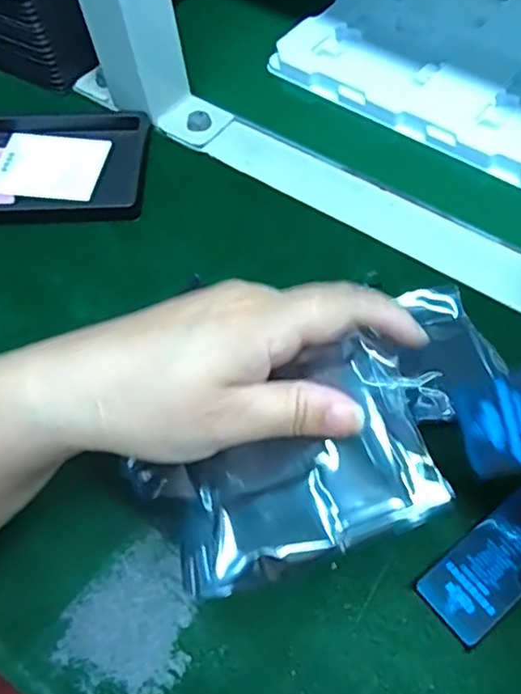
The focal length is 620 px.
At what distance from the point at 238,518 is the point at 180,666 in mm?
77

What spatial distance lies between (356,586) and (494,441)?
10.2 cm

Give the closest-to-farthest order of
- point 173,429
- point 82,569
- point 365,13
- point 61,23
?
point 173,429 → point 82,569 → point 61,23 → point 365,13

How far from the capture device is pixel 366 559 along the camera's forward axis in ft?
0.923

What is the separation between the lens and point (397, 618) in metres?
0.266

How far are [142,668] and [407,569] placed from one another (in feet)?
0.400

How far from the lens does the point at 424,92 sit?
45.3 cm

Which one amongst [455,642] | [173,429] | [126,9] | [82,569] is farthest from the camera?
[126,9]

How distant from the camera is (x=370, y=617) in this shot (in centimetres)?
26.7

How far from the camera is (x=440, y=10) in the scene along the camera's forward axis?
522mm

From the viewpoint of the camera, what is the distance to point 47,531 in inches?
12.01

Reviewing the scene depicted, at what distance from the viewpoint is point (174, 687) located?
0.261 m

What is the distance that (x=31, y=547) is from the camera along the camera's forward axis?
0.302m

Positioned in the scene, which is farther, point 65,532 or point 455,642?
point 65,532

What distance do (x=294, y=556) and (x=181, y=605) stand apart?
81 mm

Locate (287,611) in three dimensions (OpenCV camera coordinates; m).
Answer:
(0.013, 0.119, 0.273)

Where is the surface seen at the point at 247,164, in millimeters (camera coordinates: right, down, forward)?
(-6, -122, 435)

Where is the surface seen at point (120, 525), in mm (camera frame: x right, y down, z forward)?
(-64, 85, 300)

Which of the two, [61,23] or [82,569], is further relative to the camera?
[61,23]

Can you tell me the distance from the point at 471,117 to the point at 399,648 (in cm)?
35.4

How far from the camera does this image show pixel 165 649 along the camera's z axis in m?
0.269

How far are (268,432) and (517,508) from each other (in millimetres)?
139

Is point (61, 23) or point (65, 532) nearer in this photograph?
point (65, 532)
